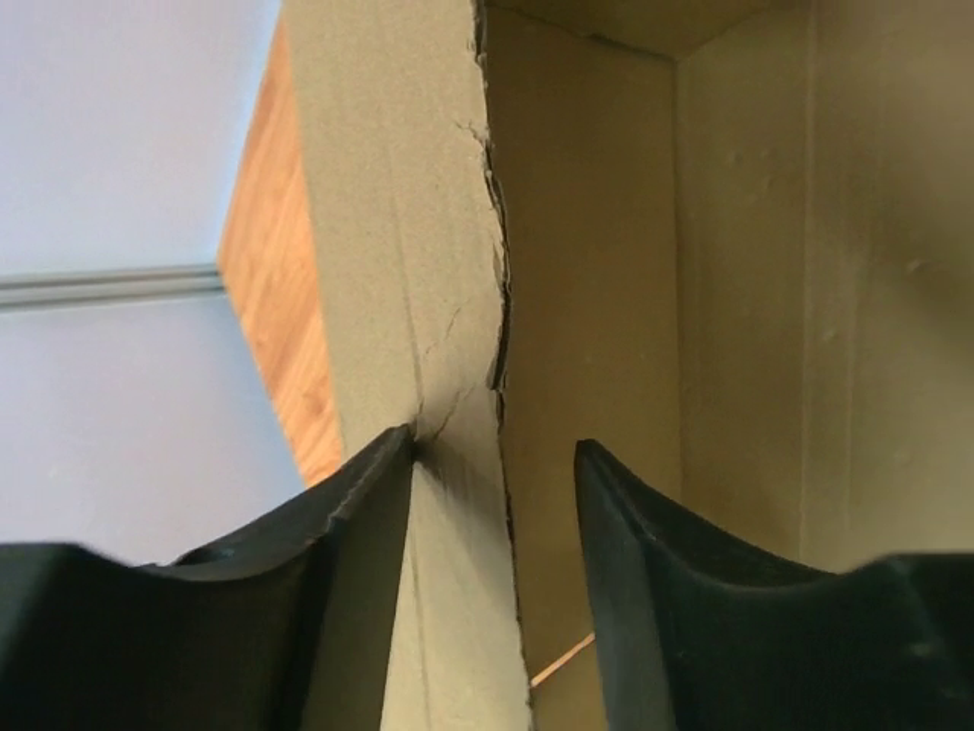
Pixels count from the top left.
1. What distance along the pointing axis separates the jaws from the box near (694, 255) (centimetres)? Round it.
It's 13 centimetres.
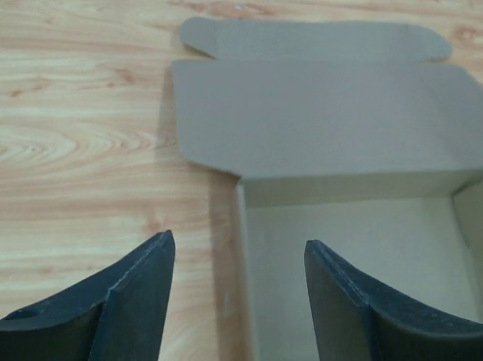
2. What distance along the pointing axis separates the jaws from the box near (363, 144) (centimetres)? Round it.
It's 20 centimetres.
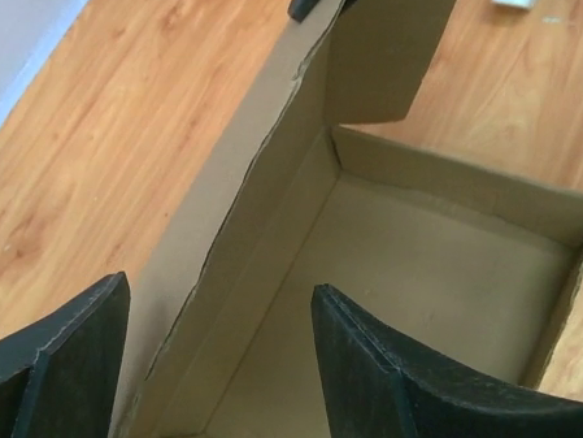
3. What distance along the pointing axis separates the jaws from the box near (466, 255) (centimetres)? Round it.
It's 14 centimetres.
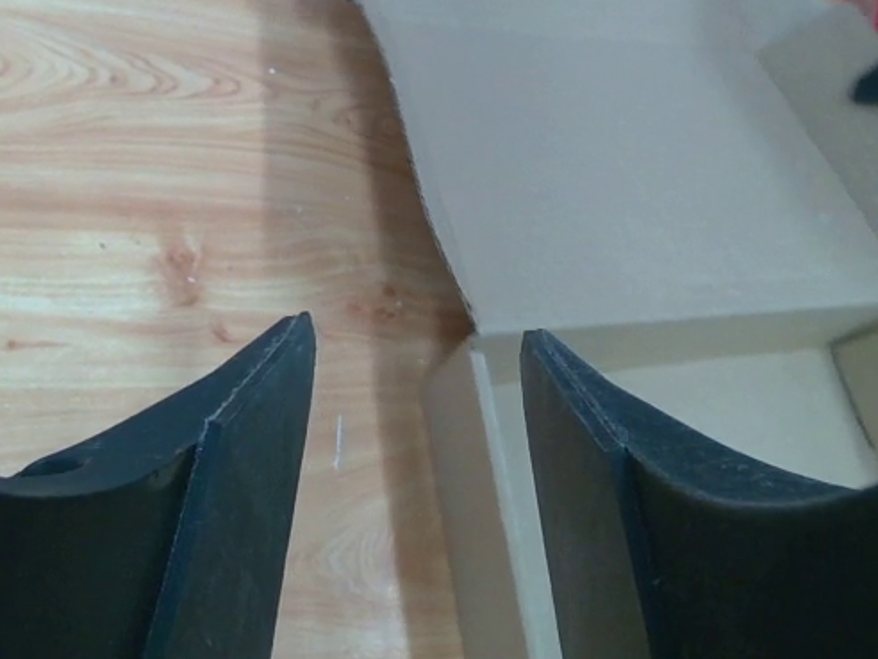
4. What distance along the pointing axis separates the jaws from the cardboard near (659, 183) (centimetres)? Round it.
It's 17 centimetres.
